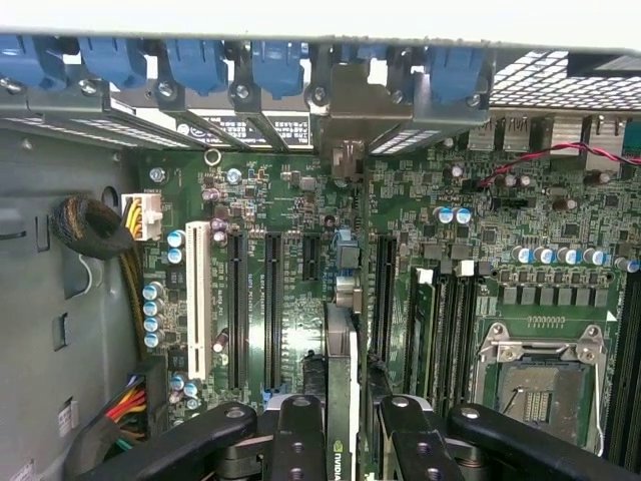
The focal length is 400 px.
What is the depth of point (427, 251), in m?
0.216
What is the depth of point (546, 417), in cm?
23.2
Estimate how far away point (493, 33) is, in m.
0.063
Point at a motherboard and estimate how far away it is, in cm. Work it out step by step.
Pixel: (482, 293)
Opposite edges: (144, 272), (622, 303)
Size in pixels = sqrt((622 - 144)^2 + (303 - 272)^2) = 479 px
True size ≈ 27.3 cm
Depth = focal length * true size / size in pixels = 400 * 27.3 / 479 = 22.8 cm
